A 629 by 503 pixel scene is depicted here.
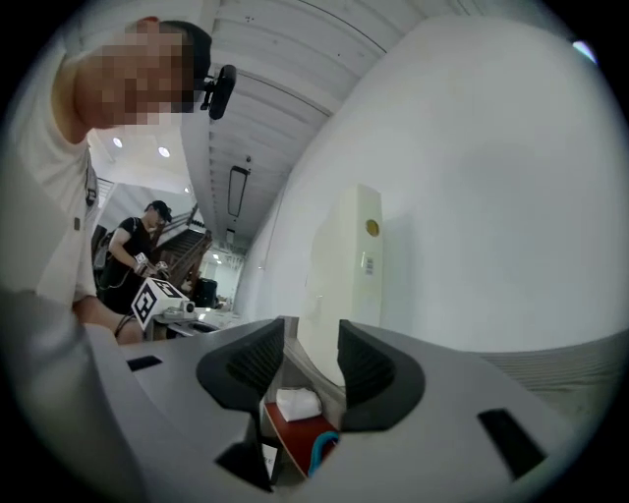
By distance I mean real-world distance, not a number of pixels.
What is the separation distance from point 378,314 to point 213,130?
2.348 meters

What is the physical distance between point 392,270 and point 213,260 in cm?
752.2

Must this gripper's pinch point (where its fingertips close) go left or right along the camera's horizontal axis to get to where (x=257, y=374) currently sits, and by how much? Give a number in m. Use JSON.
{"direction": "left", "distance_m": 0.029}

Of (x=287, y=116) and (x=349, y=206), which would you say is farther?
(x=287, y=116)

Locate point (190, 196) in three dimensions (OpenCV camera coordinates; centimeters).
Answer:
(-504.5, -207.1, 482.1)

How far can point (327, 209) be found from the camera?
24.14 inches

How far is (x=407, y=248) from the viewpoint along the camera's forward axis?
0.858ft

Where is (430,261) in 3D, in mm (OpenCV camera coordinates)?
(200, 24, 214)

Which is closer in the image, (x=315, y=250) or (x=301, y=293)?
(x=315, y=250)

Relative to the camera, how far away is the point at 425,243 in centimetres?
23.1

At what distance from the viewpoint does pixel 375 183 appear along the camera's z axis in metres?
0.393

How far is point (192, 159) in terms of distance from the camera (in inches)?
59.69

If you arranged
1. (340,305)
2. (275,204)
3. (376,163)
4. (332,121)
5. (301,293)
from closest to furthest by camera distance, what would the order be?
(340,305) → (376,163) → (301,293) → (332,121) → (275,204)

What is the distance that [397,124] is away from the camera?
356 mm

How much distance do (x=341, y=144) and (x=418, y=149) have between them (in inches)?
21.02

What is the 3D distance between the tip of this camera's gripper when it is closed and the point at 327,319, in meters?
0.142

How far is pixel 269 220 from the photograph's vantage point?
2143mm

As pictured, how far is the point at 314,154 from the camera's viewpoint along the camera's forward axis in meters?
1.165

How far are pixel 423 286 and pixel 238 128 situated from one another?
7.064ft

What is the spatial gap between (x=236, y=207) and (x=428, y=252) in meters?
2.699

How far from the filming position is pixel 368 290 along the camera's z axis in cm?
20.2

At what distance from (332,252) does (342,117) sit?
111.3cm

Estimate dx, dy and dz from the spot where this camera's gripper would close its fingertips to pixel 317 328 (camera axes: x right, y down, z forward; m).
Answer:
(0.014, 0.101, 0.154)

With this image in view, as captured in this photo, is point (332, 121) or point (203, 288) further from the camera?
point (203, 288)

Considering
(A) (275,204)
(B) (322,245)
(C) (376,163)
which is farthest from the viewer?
(A) (275,204)

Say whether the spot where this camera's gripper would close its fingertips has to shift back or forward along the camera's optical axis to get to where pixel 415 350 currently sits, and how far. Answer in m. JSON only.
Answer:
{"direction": "back", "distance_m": 0.048}

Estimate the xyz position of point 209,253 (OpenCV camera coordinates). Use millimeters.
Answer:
(-4758, 286, 5951)
